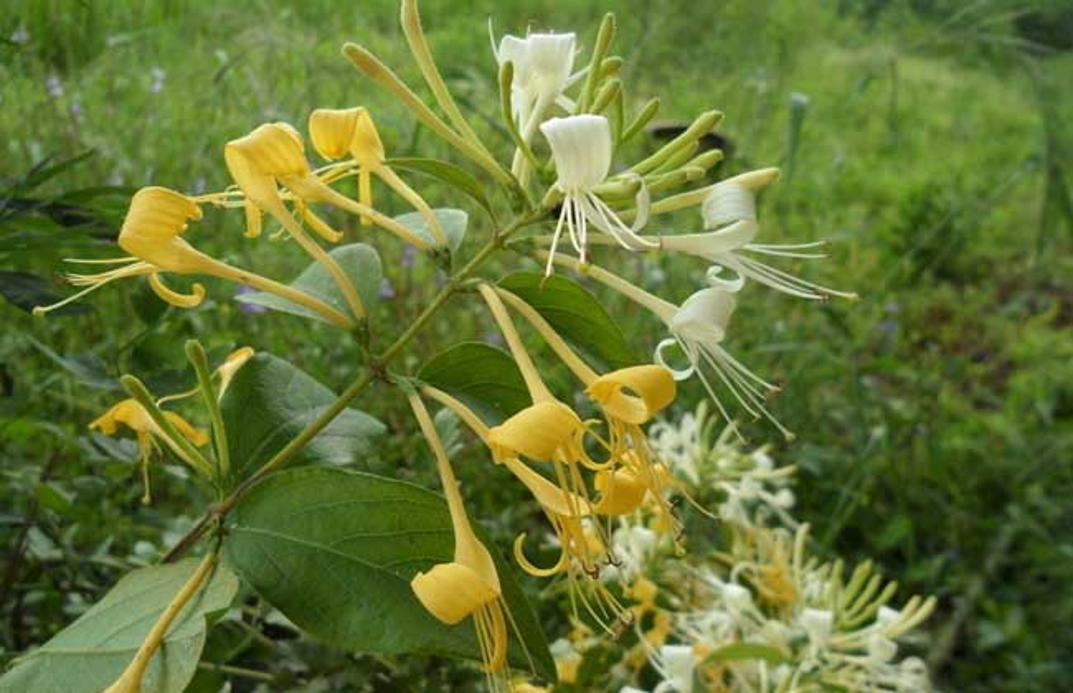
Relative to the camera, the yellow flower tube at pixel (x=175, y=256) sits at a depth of 26.8 cm.
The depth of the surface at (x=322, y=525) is 26.0 cm.
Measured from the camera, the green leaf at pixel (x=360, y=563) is 25.9 cm away.
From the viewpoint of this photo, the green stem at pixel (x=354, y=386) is 27.9 cm away.
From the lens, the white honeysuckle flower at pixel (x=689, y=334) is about 26.9 cm away.
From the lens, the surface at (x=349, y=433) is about 29.6 cm away.
